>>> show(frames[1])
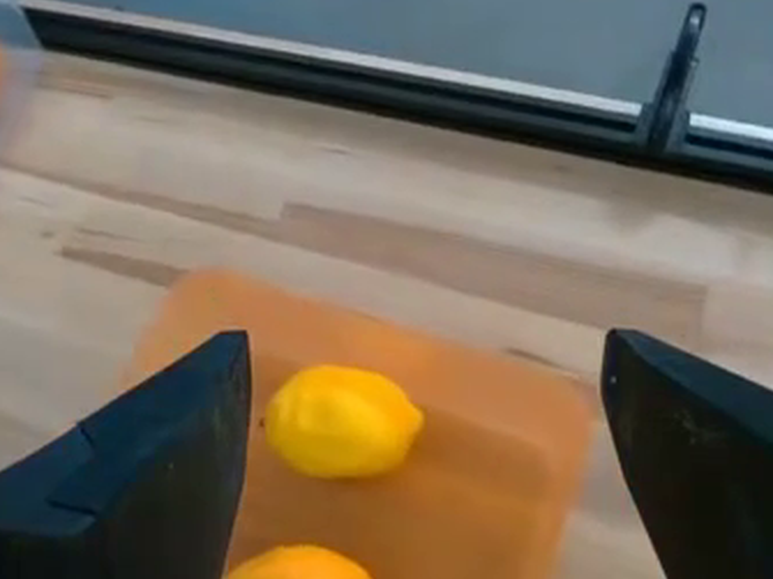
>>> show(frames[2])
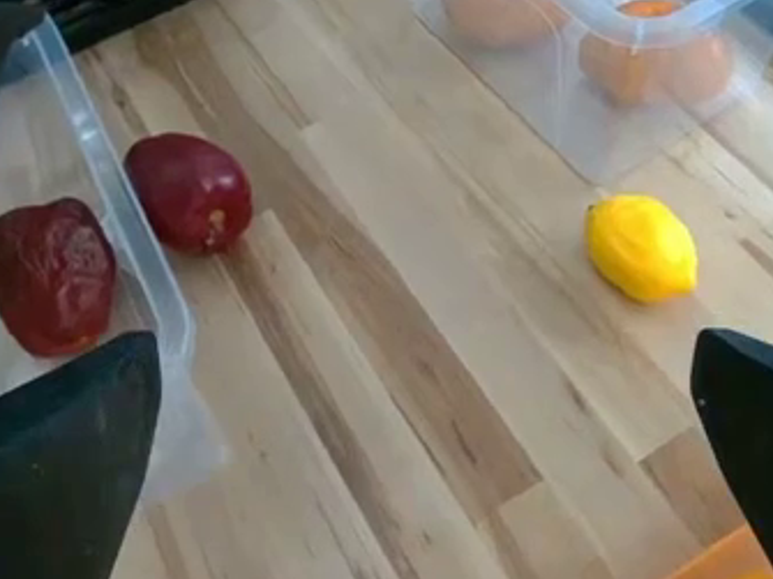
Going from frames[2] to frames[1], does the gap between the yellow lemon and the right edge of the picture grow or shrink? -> Grow.
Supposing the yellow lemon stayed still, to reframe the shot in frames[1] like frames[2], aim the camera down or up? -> Down.
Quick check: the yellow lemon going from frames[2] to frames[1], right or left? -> Left.
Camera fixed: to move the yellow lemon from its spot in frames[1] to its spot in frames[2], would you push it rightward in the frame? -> Yes.
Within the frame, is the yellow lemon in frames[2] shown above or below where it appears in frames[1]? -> Above.
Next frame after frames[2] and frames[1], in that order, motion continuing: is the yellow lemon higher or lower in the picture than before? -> Lower.
